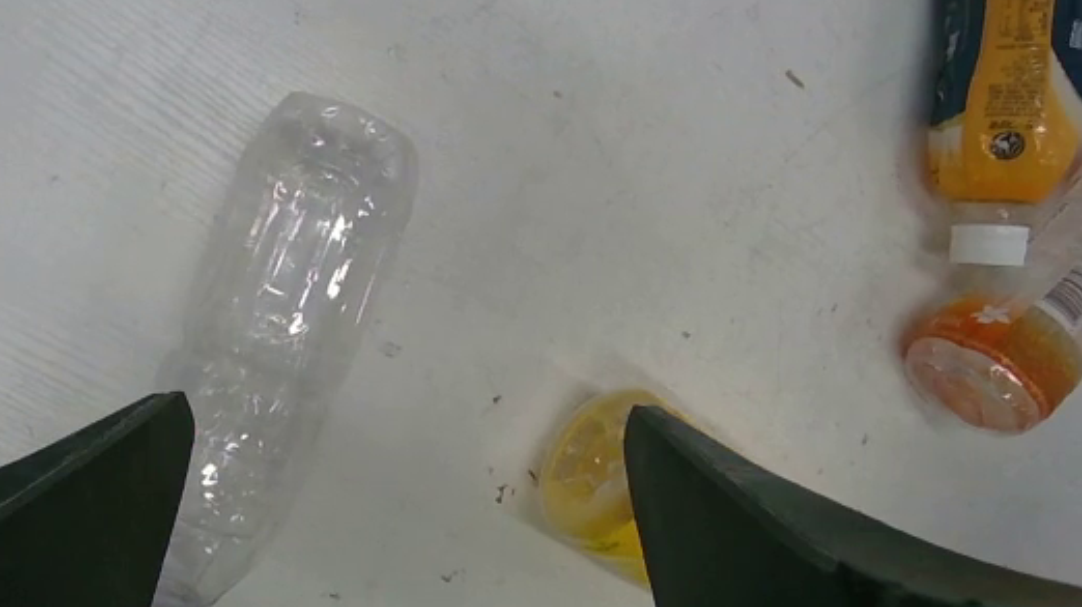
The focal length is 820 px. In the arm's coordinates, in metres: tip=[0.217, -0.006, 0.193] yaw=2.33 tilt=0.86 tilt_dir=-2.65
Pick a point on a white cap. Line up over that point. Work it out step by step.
White cap: at (977, 243)
Where the gripper would land: (285, 336)
Offset right in the image: about 0.314 m
Offset up in the image: about 0.042 m
Image right, in the arm's axes = (cos(yaw), sin(yaw)) = (cos(2.33), sin(2.33)) = (-0.688, 0.725)
Image up, in the arm's axes = (-sin(yaw), cos(yaw)) = (-0.725, -0.688)
Move = offset right * image right + offset up * image up = 0.314 * (-0.688, 0.725) + 0.042 * (-0.725, -0.688) = (-0.246, 0.199) m
Goal = tip + move = (0.217, -0.006) + (-0.246, 0.199) = (-0.029, 0.193) m
Length of the move = sqrt((-0.246)^2 + 0.199^2) = 0.316 m
Already lined up (within 0.02 m)? 0.316 >= 0.02, so no
